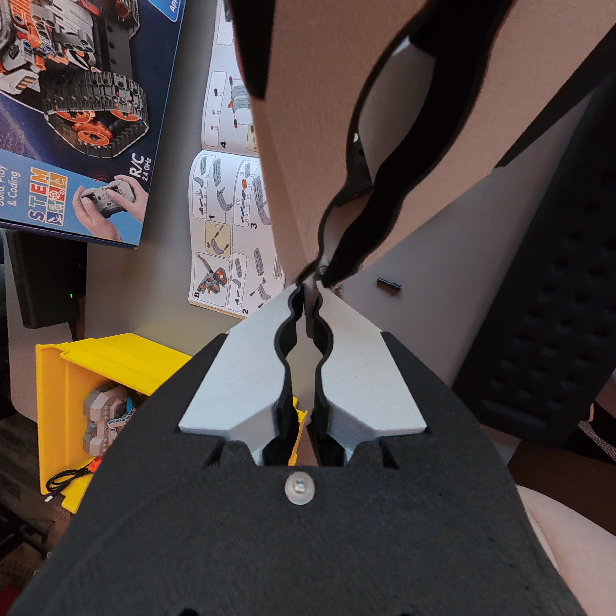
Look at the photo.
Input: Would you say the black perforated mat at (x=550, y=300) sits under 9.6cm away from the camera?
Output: No
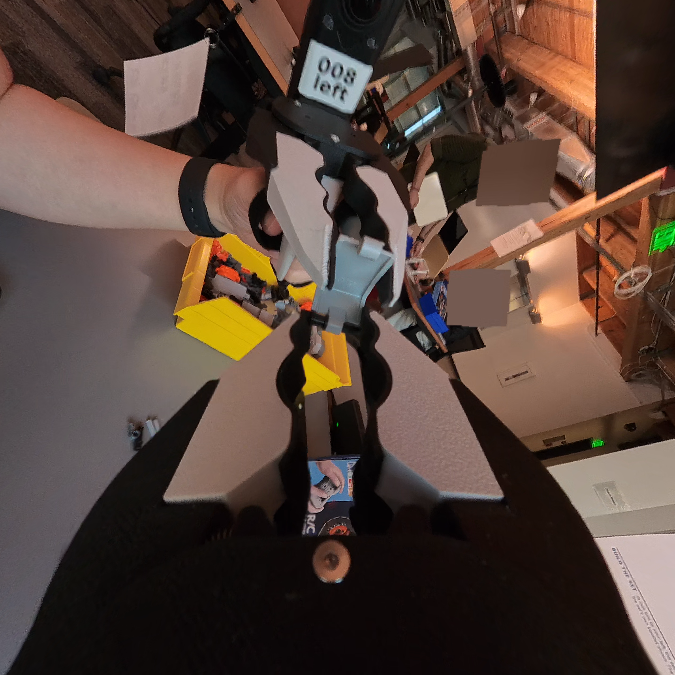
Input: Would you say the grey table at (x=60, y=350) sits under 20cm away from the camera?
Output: No
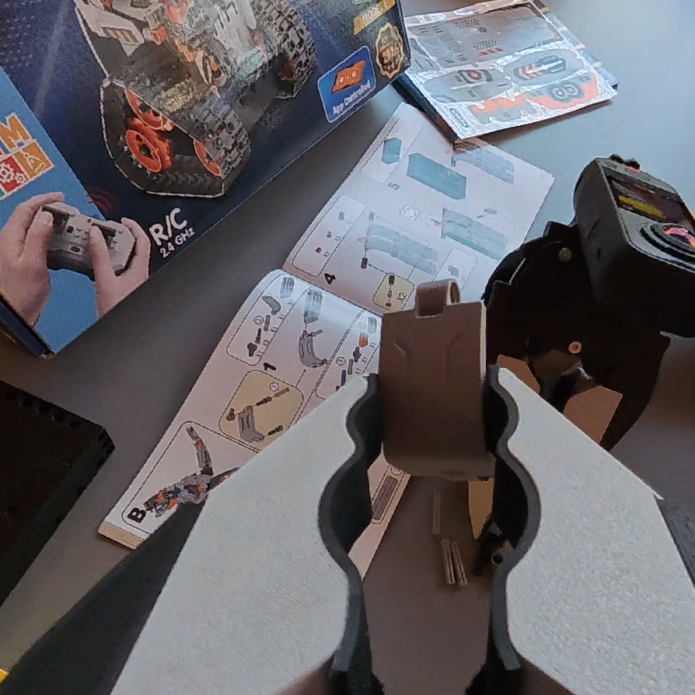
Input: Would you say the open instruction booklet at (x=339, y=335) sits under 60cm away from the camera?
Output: Yes
